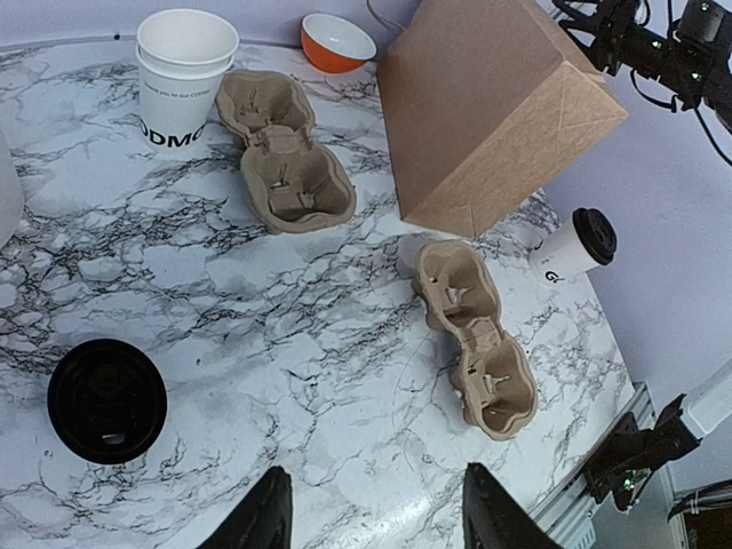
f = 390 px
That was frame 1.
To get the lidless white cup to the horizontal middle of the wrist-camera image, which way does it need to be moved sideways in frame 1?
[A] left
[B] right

[B]

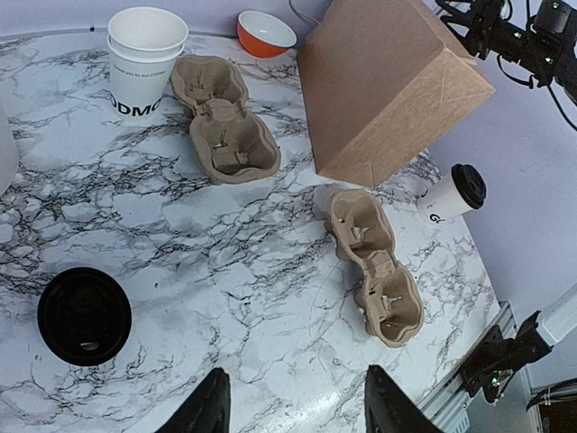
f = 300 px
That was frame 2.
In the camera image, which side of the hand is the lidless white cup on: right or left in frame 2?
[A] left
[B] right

[A]

